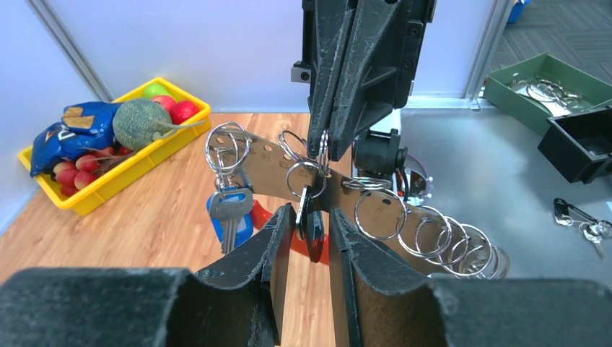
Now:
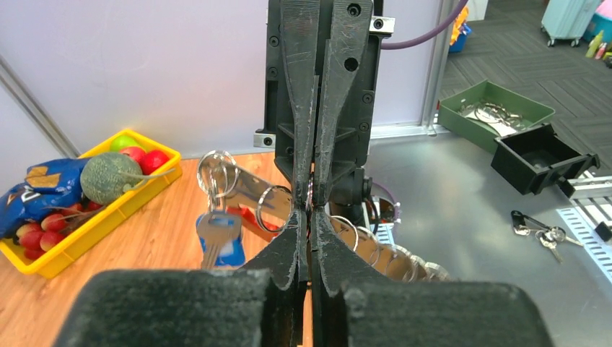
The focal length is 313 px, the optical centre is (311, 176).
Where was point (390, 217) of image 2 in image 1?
[420, 191]
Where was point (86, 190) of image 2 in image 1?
[118, 134]
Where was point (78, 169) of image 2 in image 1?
[111, 113]
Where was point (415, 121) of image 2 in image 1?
[458, 93]
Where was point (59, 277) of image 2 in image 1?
[91, 215]
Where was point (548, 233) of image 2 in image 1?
[593, 226]
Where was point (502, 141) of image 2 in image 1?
[556, 122]
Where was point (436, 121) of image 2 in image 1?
[481, 95]
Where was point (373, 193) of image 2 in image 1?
[406, 165]
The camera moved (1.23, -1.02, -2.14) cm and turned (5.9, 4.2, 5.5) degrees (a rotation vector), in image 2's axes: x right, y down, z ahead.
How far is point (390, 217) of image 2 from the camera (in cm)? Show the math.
Same point in image 1: (420, 191)
Lens distortion: small
With the camera's turn undone = (420, 191) rotated by (-5.9, -4.2, -5.5) degrees = (398, 213)
Disparity in x = 398 - 390 = 8 px, too small to triangulate
Estimated depth ≈ 64.3 cm
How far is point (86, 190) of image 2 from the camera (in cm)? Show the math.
Same point in image 1: (118, 134)
Lens distortion: small
With the camera's turn undone = (118, 134) rotated by (-5.9, -4.2, -5.5) degrees = (84, 186)
Disparity in y = 186 - 190 = -4 px, too small to triangulate
Estimated depth ≈ 65.4 cm
